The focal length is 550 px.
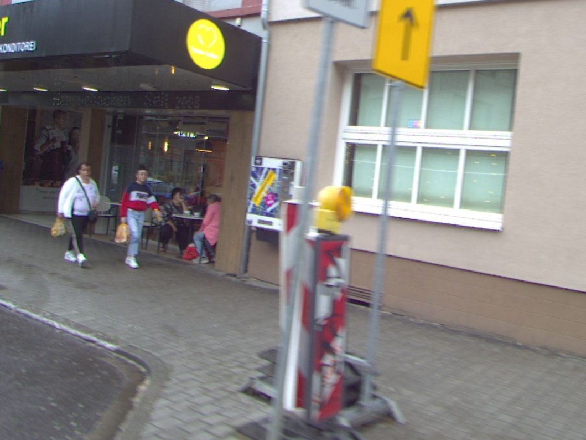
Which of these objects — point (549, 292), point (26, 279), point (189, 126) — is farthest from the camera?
point (189, 126)

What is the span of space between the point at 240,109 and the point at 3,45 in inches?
145

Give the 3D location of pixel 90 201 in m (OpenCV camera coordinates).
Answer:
(-3.14, -0.27, 9.16)

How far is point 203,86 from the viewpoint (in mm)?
9195

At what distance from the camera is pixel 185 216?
34.5 ft

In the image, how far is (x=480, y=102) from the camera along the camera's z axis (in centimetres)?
691

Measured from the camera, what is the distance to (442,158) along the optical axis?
7.26 metres

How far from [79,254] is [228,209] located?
2.32 metres

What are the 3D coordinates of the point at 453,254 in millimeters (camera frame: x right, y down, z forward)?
(1999, 409, 6584)

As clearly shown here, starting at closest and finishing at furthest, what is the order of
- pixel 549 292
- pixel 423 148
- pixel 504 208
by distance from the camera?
pixel 549 292 → pixel 504 208 → pixel 423 148

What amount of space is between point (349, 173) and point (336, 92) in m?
1.24

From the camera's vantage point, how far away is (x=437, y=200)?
7313 mm

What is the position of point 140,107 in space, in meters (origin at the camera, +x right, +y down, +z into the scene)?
(-2.84, -2.07, 10.93)

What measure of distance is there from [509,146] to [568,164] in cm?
93

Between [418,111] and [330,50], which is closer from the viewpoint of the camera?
[330,50]

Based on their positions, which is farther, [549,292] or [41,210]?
[41,210]

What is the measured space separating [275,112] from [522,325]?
4.79 meters

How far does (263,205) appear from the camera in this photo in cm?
835

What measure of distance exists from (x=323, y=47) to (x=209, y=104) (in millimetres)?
7127

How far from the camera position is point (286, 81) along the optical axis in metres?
8.45

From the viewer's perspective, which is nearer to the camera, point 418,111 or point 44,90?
point 418,111

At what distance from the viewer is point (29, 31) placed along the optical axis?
28.5ft

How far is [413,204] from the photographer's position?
24.3ft
